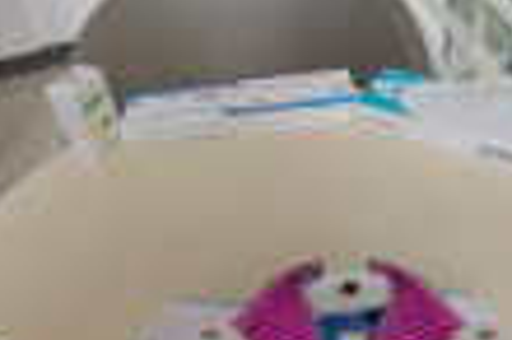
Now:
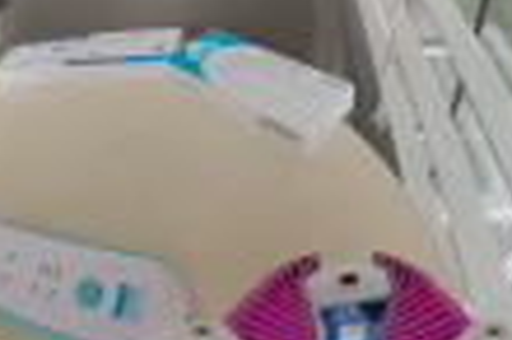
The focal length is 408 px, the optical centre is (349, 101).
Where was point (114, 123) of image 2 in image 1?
[318, 168]
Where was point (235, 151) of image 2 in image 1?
[463, 178]
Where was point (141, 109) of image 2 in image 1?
[344, 151]
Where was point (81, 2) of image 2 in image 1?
[154, 56]
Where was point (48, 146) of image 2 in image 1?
[242, 202]
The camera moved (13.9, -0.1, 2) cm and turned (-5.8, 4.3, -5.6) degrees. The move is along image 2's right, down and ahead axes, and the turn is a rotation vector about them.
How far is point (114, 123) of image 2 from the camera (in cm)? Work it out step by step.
Match in image 1: (318, 168)
Lens distortion: too large to triangulate
Depth by eye ≈ 28.8 cm
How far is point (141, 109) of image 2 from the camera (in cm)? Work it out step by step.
Match in image 1: (344, 151)
Lens distortion: too large to triangulate
Depth by eye ≈ 30.2 cm
